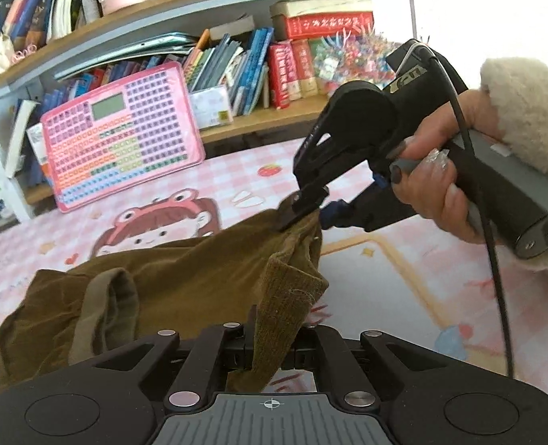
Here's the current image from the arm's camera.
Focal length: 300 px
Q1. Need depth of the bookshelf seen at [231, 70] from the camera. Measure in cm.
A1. About 55.5 centimeters.

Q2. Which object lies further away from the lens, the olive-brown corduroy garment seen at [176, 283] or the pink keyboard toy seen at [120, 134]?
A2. I'd go with the pink keyboard toy.

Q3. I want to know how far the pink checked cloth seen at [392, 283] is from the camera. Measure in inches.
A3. It's 10.1 inches away.

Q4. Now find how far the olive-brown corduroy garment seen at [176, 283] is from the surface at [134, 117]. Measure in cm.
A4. About 38.8 centimeters.

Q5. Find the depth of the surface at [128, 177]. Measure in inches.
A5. Looks like 20.2 inches.

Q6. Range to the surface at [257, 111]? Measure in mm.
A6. 623 millimeters or so.

